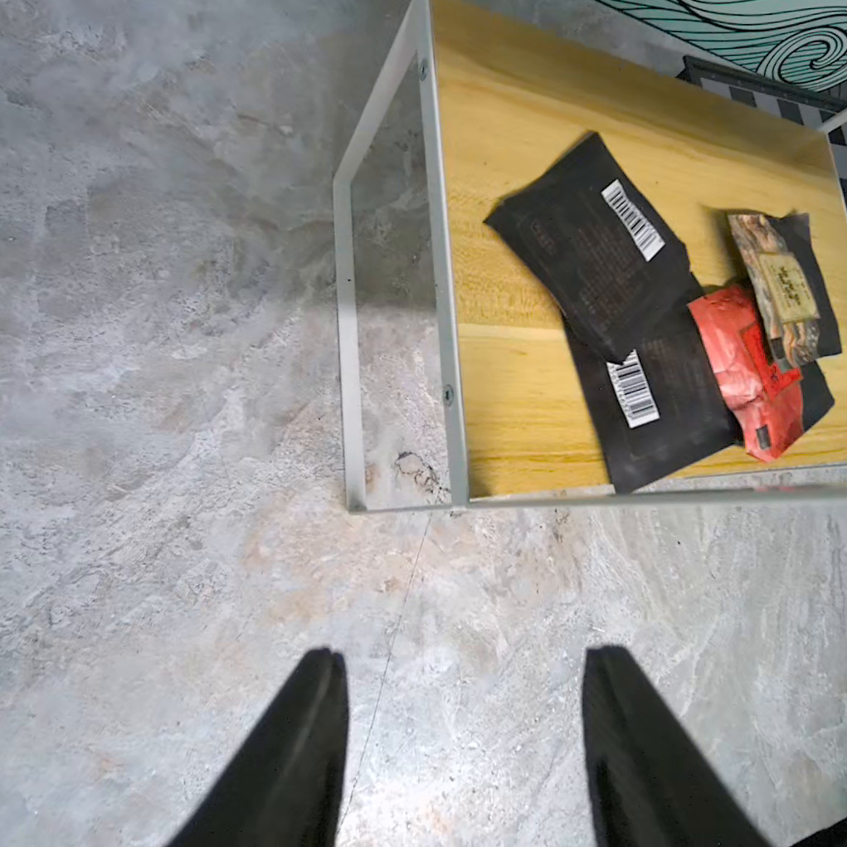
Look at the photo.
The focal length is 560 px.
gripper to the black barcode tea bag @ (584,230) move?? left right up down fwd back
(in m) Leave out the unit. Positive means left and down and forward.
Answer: [-0.050, -0.027, 0.170]
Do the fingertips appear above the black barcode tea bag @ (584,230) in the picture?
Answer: no
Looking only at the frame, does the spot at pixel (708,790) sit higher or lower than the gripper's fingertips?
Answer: lower
